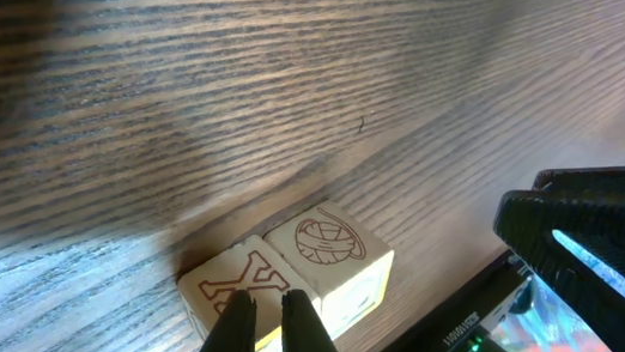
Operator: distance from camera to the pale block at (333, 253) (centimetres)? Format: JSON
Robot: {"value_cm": 12.1}
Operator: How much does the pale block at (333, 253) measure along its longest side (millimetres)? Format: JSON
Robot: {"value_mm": 40}
